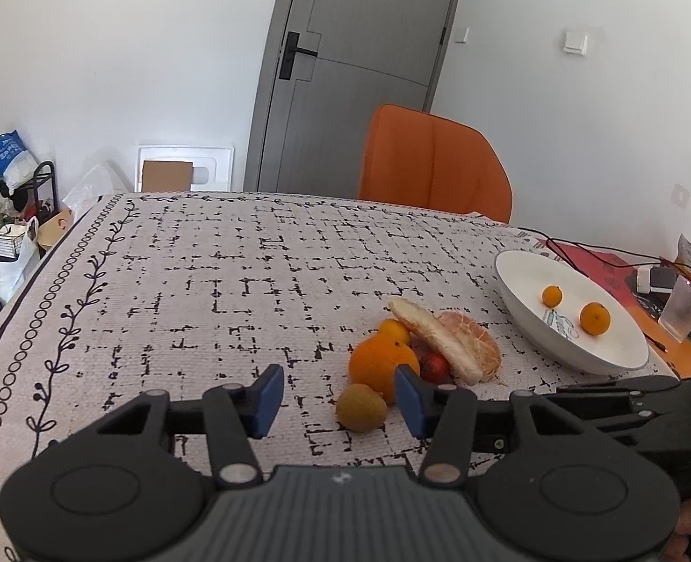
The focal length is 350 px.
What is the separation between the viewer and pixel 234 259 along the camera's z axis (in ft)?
0.985

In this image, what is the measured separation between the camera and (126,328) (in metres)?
0.197

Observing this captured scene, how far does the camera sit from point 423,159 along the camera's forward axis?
2.640 feet

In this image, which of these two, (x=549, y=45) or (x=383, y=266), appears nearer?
(x=383, y=266)

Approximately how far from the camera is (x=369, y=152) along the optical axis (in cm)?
68.6

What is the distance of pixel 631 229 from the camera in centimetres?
74.3

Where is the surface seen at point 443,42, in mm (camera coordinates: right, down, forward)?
(516, -1245, 1455)

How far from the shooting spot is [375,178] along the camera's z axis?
68.7 cm

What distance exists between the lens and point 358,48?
138.9 centimetres

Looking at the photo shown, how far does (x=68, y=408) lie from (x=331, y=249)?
0.901 ft

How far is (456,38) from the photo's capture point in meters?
1.390

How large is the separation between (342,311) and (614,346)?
30.9 centimetres

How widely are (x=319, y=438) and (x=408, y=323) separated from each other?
4.00 inches

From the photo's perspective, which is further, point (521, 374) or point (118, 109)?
point (118, 109)

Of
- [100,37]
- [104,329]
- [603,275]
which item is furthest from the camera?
[100,37]

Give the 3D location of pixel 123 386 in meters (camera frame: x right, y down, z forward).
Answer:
(-0.125, 0.059, 0.161)

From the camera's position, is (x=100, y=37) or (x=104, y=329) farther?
(x=100, y=37)

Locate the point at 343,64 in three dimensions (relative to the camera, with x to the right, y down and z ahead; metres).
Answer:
(-0.005, -1.023, 1.417)

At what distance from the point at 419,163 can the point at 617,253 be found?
0.648 metres

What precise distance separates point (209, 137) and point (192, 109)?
0.534 feet

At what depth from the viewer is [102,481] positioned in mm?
46

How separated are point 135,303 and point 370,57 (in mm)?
1653

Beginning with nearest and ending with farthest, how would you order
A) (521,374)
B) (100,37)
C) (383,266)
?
1. (521,374)
2. (383,266)
3. (100,37)
